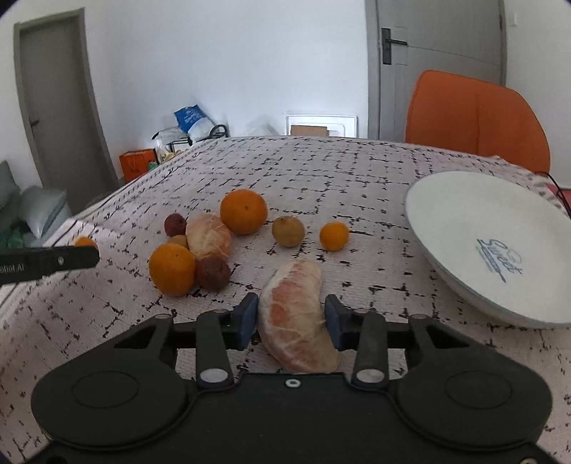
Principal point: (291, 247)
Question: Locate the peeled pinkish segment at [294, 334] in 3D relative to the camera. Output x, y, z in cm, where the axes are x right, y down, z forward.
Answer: (0.1, 4.3, 11.2)

